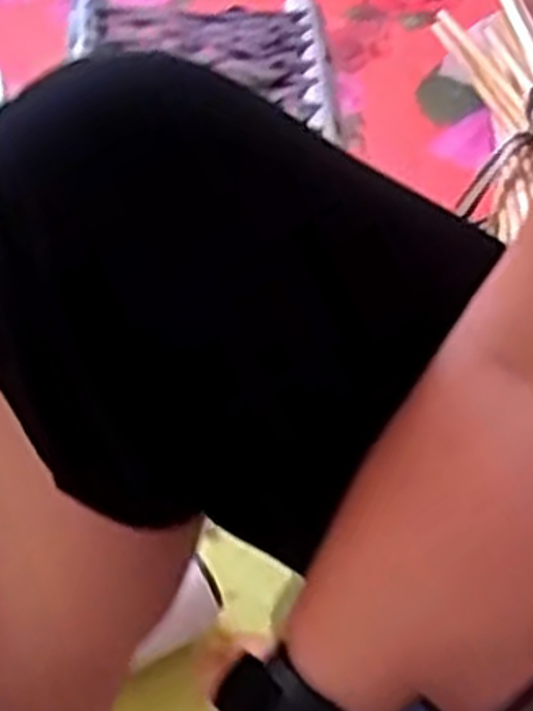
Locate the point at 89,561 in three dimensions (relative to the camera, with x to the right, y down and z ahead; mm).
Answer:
(-70, 81, 454)

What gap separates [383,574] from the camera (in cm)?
35.2

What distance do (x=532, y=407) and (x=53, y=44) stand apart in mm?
1026

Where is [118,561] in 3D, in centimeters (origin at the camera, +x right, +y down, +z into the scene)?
(-5.8, 8.1, 45.3)

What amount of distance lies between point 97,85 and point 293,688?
0.21m

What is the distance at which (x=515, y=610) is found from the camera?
0.34 meters

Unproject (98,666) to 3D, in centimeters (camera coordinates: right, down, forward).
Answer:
(-7.5, 13.7, 51.6)

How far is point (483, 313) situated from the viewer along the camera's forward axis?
1.158 ft

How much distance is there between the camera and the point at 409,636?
34.2 centimetres

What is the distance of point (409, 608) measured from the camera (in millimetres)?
344

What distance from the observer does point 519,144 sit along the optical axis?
967 millimetres

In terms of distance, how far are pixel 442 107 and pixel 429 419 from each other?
2.833ft

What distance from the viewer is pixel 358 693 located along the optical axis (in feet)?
1.14

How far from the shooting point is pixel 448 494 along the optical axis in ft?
1.13

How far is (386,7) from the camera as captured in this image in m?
1.28
